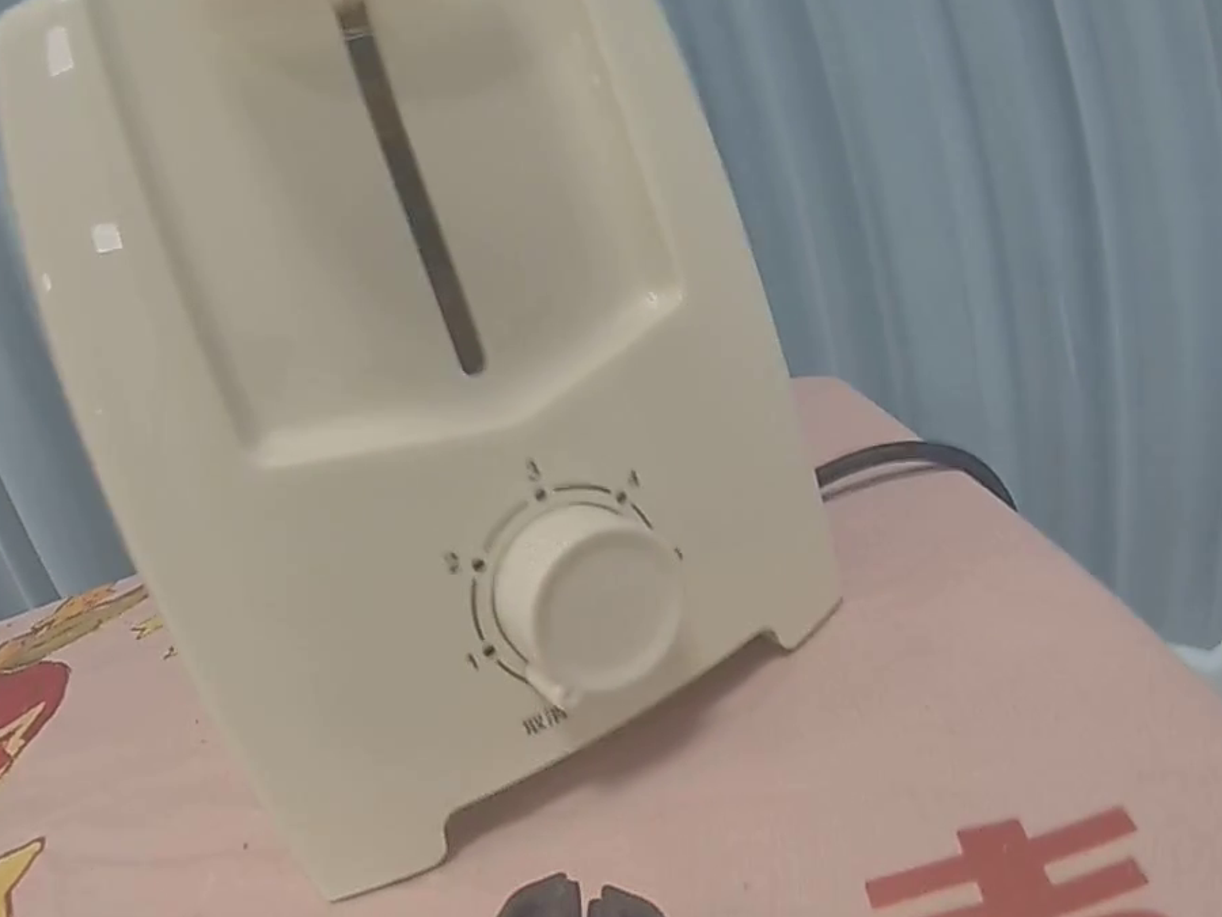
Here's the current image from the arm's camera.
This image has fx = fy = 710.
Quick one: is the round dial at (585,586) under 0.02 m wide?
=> no
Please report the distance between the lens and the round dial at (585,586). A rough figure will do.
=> about 4 in
